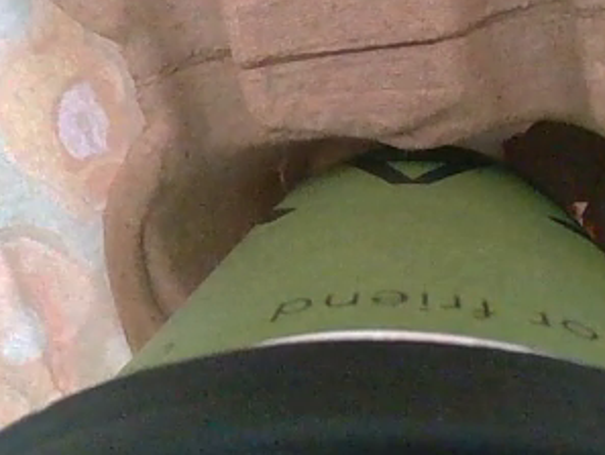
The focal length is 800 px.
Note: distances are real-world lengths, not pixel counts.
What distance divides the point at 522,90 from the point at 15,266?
0.131m

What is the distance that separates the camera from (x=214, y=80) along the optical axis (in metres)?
0.117

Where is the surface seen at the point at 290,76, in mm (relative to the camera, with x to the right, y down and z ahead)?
(-1, -20, 107)

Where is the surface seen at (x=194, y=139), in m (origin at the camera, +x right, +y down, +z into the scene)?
(-0.016, -0.013, 0.124)

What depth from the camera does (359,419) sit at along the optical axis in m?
0.052

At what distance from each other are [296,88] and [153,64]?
0.025 meters

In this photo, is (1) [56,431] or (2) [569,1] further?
(2) [569,1]

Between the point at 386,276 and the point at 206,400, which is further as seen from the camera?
the point at 386,276

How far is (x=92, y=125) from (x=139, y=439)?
0.124 meters

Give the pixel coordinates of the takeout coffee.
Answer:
(428, 266)

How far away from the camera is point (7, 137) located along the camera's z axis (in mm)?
175

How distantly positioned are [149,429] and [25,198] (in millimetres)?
137

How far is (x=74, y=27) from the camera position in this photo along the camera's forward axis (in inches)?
6.25

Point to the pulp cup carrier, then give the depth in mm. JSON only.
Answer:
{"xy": [408, 11], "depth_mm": 100}

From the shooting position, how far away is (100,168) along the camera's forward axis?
172 millimetres

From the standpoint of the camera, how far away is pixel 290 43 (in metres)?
0.106

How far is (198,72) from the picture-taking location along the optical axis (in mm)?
117

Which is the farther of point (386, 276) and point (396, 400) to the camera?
point (386, 276)

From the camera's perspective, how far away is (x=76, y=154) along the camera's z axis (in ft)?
0.566
